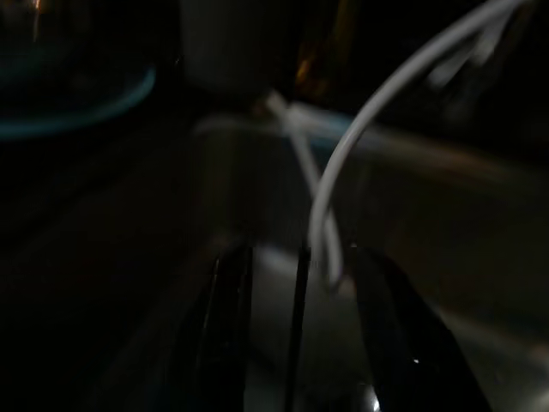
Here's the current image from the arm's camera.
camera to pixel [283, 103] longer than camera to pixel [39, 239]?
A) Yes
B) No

A

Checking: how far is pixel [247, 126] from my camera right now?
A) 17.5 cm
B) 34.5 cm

B

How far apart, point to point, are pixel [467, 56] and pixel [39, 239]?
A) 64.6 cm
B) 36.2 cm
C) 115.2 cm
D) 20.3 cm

B

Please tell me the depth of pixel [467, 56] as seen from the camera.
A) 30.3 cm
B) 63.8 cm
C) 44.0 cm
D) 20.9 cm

A

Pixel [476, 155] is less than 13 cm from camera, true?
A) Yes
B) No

B

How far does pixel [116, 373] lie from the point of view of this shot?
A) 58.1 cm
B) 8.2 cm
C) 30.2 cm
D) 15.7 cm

C

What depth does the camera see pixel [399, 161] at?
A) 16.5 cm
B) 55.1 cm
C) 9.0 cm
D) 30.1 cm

D

